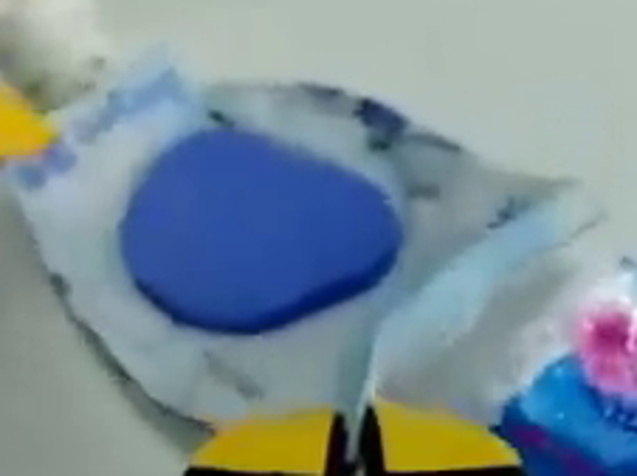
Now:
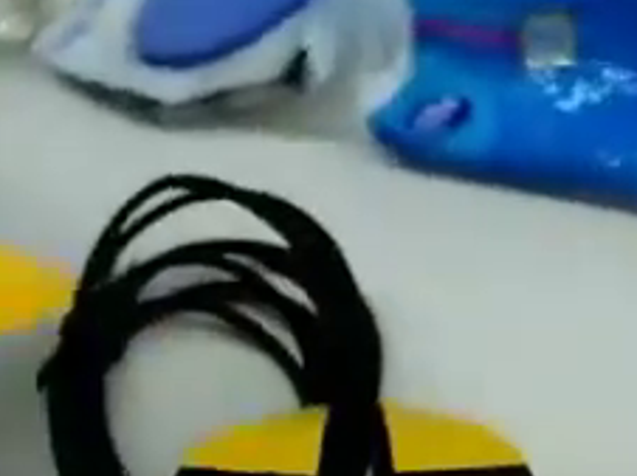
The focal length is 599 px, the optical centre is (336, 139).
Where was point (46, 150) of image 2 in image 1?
[4, 332]
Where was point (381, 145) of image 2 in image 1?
out of view
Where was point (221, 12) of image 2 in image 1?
[250, 250]
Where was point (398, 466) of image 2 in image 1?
on the gripper
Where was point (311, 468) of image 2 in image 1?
on the gripper
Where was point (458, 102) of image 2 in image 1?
out of view
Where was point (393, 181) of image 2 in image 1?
out of view
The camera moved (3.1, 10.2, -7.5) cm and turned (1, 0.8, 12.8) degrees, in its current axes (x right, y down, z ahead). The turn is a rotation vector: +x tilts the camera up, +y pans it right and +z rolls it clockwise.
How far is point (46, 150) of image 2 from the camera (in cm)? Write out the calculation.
Same point in image 1: (4, 332)
Lens distortion: too large to triangulate
Depth by eye ~ 27.4 cm
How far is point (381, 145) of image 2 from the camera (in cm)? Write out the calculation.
Same point in image 1: out of view, so can't triangulate
Depth by eye ~ 18.9 cm
